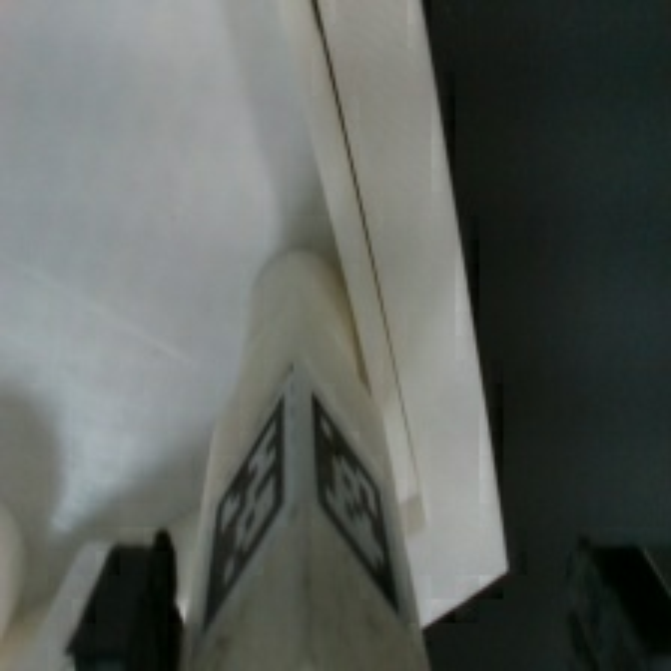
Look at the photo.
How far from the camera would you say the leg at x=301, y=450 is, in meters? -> 0.070
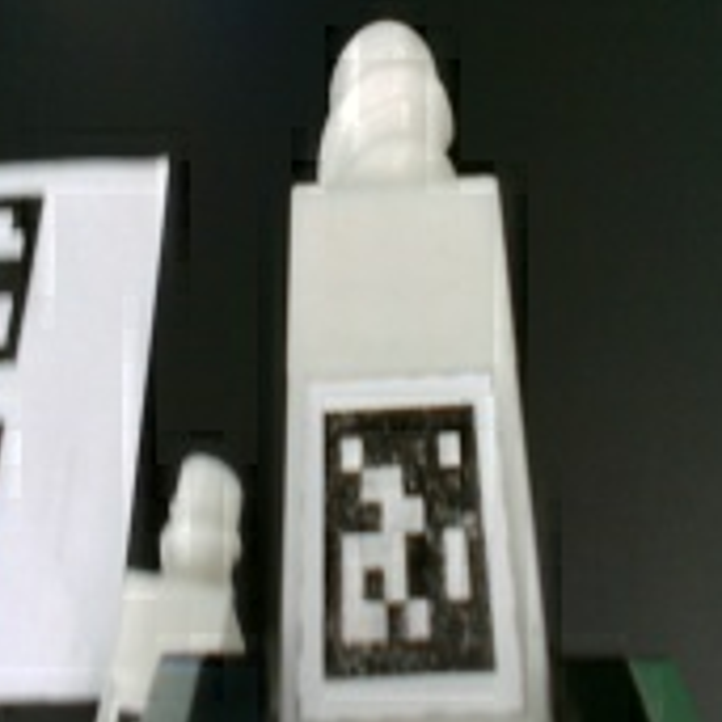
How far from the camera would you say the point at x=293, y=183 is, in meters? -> 0.279
